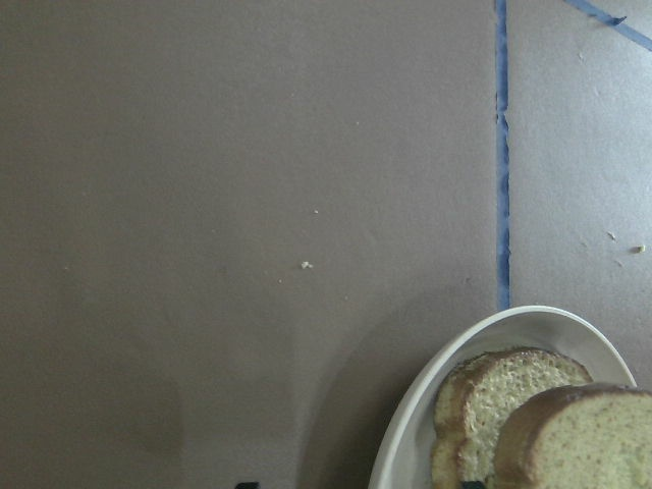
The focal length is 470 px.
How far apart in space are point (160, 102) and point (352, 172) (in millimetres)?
88

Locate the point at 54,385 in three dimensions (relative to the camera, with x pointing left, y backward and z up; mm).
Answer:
(89, -154, -45)

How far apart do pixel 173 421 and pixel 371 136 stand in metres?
0.151

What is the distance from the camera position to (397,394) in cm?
22.0

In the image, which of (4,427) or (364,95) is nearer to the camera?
(4,427)

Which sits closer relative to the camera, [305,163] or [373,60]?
[305,163]

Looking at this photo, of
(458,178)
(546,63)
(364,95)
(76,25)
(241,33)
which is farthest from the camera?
(546,63)

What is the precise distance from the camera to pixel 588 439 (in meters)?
0.191

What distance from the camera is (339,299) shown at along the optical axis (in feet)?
0.693

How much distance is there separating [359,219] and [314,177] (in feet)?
0.095

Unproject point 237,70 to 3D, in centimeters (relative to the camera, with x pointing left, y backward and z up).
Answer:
(3.7, -19.8, 7.4)

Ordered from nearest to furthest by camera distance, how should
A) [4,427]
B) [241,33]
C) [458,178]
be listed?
[4,427]
[241,33]
[458,178]

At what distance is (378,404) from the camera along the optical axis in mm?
215

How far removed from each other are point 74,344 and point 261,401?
0.235 ft

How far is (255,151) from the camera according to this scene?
19.8 centimetres

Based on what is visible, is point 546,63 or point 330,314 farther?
point 546,63

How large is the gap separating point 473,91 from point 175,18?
0.540 ft

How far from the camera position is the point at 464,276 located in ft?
0.820

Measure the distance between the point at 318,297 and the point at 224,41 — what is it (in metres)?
0.115

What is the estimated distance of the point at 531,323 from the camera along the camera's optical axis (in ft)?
0.785

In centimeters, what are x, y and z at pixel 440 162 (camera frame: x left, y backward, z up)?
(-6.0, -25.0, 4.5)

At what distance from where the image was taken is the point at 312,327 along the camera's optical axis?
20.3 centimetres

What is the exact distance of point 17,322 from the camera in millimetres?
151
